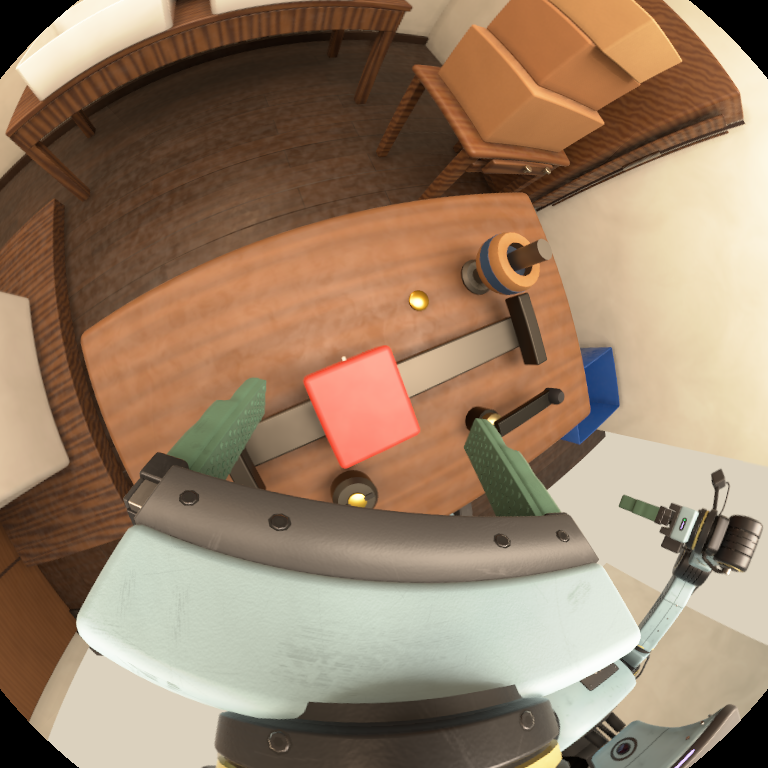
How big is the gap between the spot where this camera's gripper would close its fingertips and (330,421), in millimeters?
217

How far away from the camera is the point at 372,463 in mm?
480

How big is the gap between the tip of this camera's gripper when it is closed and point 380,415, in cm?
22.6

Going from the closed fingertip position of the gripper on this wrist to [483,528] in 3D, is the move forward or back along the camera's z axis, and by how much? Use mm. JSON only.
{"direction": "back", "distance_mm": 89}

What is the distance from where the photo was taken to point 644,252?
97.0 cm

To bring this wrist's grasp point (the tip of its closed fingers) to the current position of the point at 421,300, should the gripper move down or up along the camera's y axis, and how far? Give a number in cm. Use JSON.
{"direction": "up", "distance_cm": 15.6}

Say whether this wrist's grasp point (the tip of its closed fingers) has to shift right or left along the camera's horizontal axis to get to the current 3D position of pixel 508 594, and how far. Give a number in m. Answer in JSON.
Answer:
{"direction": "right", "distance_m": 0.031}

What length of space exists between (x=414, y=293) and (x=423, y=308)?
29mm

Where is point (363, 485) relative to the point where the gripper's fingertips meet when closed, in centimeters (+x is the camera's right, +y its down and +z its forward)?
(-2.3, 13.0, 26.0)

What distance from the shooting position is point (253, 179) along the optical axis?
1.06 metres

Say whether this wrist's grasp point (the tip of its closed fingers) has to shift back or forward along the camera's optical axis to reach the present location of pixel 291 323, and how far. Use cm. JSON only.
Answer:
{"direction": "forward", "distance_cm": 27.6}

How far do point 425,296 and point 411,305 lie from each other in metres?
0.03

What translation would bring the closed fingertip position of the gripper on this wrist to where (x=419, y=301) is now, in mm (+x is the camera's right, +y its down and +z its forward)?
(66, -154, 325)

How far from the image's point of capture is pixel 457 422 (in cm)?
52.2

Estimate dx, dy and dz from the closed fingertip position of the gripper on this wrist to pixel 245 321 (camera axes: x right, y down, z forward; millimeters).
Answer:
(-203, -111, 255)

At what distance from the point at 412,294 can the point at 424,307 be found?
30 mm

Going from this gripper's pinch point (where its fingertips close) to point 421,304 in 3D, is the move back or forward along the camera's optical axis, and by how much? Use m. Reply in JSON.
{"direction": "forward", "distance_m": 0.327}

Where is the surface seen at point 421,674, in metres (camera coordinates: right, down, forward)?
(0.006, 0.043, 0.029)

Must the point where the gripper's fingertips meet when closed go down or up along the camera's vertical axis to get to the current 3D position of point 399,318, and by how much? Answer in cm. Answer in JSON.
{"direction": "up", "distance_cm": 12.5}

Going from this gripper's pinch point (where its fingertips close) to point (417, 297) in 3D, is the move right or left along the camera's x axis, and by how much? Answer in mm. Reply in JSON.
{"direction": "right", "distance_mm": 62}
